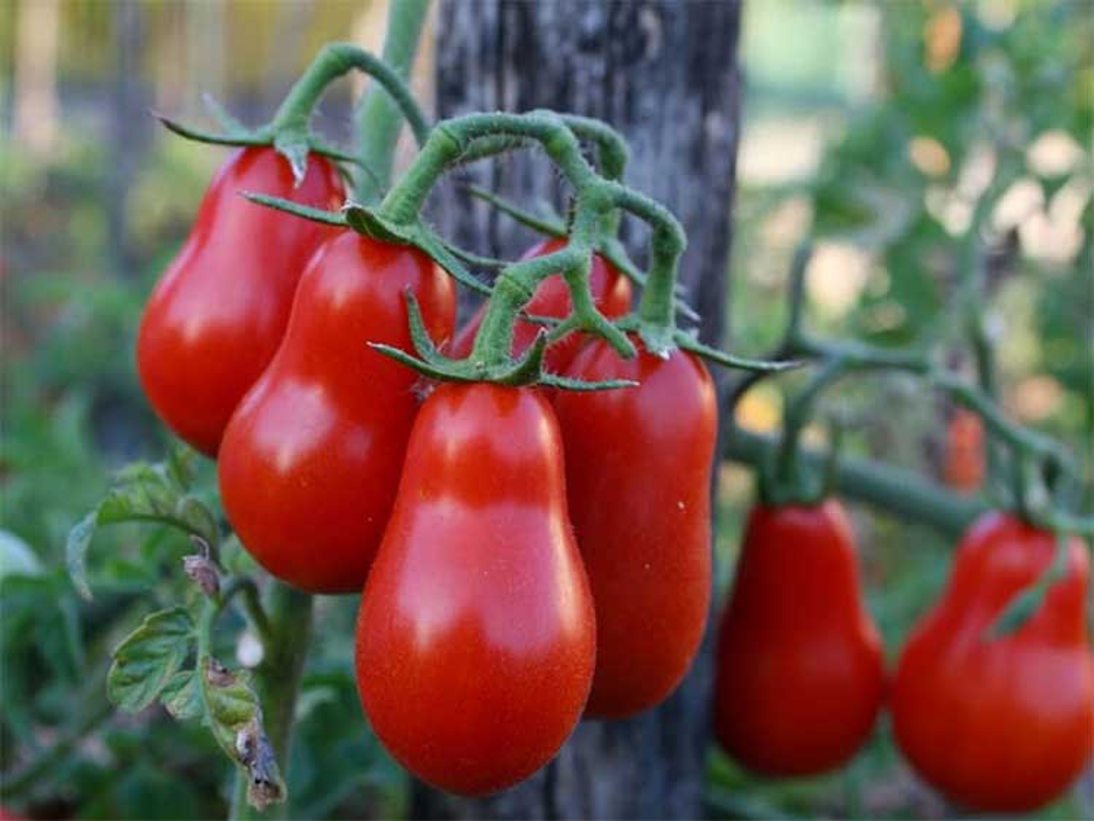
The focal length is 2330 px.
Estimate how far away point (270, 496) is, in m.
0.415
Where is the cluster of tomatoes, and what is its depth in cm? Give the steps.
Position in the image: (439, 481)
Edges: (190, 236), (662, 696)
Span in pixels = sqrt((662 - 190)^2 + (696 - 236)^2) = 659 px
Physical span: about 11.7 cm
Depth = focal length * physical span / span in pixels = 2330 * 11.7 / 659 = 41.4 cm
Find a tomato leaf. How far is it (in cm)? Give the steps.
Position in the image: (143, 506)
Edges: (66, 551), (193, 479)
Span in pixels = sqrt((193 - 66)^2 + (551 - 479)^2) = 146 px
Physical span: about 2.8 cm
Depth = focal length * physical span / span in pixels = 2330 * 2.8 / 146 = 44.7 cm
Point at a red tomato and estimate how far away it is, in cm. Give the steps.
Position in the image: (479, 597)
Edges: (467, 792), (487, 384)
Span in pixels = sqrt((487 - 467)^2 + (792 - 384)^2) = 408 px
Physical span: about 6.9 cm
Depth = focal length * physical span / span in pixels = 2330 * 6.9 / 408 = 39.4 cm
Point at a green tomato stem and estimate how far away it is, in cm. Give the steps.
Position in the image: (334, 70)
Edges: (289, 91), (409, 89)
Span in pixels = sqrt((409 - 289)^2 + (91 - 89)^2) = 120 px
Physical span: about 2.3 cm
Depth = focal length * physical span / span in pixels = 2330 * 2.3 / 120 = 44.7 cm
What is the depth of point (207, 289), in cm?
43.8
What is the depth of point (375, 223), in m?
0.403
